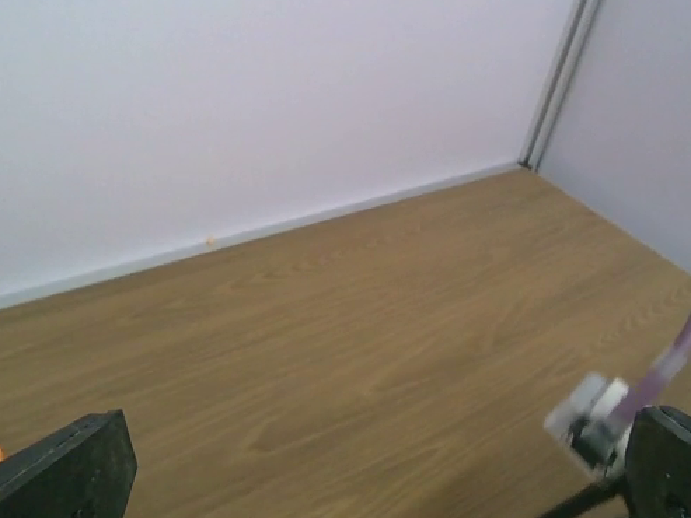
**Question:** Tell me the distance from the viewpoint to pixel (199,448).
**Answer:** Maybe 0.406 m.

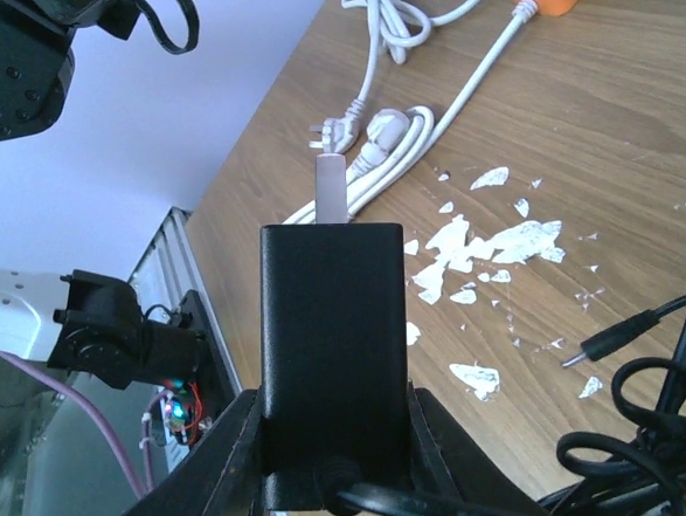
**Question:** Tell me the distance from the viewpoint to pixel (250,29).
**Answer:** Maybe 0.619 m.

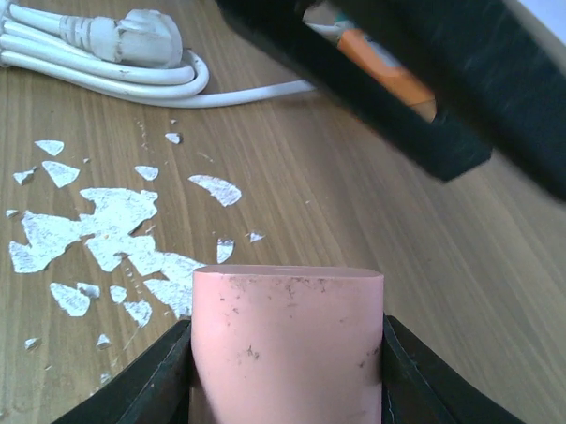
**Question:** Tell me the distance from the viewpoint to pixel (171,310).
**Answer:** Maybe 0.149 m.

